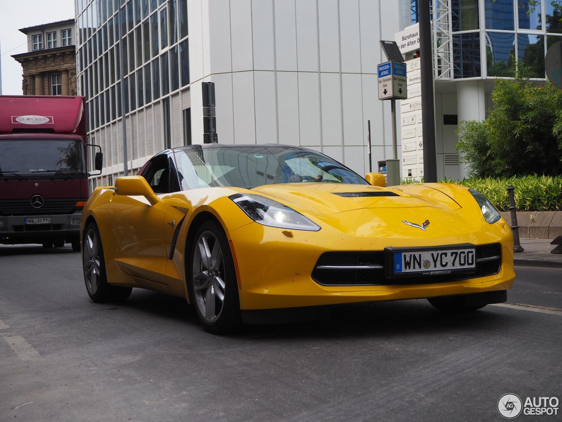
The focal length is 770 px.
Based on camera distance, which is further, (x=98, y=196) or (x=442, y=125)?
(x=442, y=125)

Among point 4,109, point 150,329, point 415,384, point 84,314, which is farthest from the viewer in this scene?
point 4,109

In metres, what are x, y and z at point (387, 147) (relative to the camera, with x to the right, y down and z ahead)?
(4.35, -2.62, 31.64)

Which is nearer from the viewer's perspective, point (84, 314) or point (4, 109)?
point (84, 314)

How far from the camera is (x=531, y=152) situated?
54.1 feet

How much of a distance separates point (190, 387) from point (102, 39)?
4404 centimetres

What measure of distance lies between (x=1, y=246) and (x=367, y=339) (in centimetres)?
1669

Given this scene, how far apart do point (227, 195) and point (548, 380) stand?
221 cm

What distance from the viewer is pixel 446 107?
3491cm

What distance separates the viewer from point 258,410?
3041mm

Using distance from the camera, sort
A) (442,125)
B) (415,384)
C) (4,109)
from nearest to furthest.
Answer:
(415,384) < (4,109) < (442,125)

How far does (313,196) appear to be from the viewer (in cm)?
481

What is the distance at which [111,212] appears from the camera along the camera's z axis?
640 centimetres

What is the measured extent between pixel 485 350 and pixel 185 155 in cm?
284

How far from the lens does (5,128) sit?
611 inches

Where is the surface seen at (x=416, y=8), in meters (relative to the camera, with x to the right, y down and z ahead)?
(5.57, -8.36, 31.80)

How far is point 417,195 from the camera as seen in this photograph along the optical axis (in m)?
5.27

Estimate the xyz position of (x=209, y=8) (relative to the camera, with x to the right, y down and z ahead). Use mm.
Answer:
(-2712, -7656, 29125)

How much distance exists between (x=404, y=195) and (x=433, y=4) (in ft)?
89.3

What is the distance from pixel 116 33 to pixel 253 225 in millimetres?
39821

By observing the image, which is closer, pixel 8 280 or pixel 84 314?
pixel 84 314

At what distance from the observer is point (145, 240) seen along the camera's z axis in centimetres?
569

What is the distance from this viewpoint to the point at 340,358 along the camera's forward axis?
388 cm
